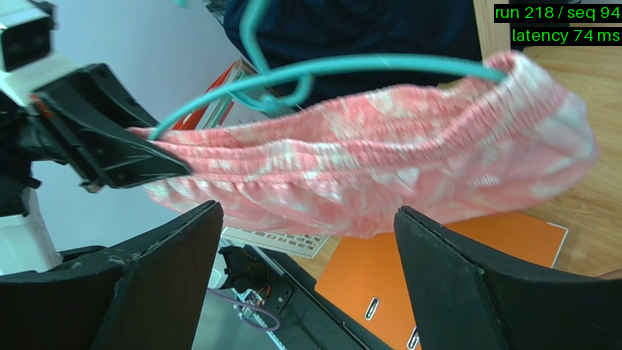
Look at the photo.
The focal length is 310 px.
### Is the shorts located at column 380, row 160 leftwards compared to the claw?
Nope.

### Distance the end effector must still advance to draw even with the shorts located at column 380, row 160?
Roughly 0.068 metres.

